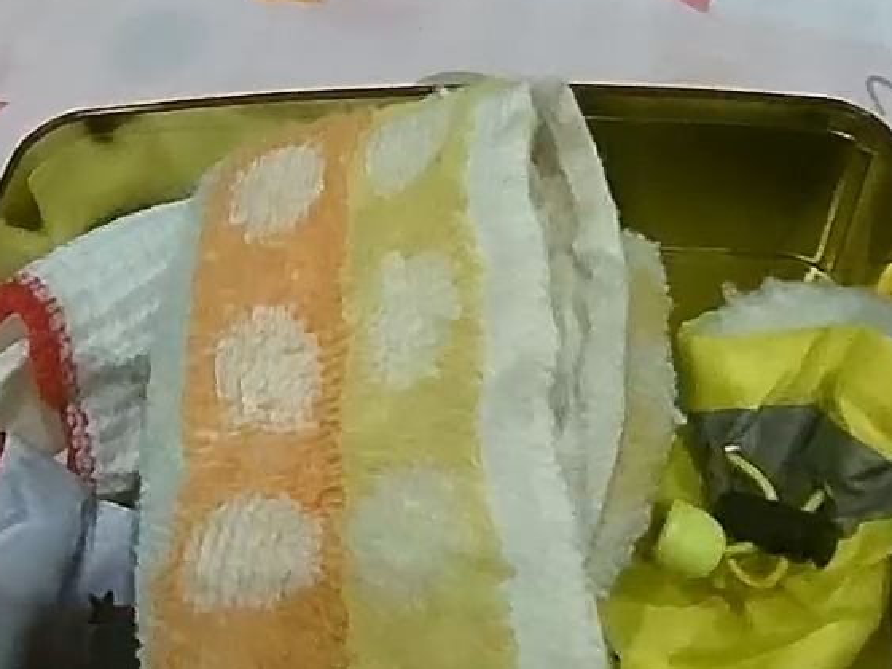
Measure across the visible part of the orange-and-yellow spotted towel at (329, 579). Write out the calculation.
Actual size ≈ 4.6 cm
Edge pixels: (139, 565), (594, 600)
Apparent size = √((594 - 139)² + (600 - 565)²) = 456 px
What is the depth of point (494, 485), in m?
0.095
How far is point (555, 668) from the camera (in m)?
0.085
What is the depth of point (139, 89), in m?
0.267
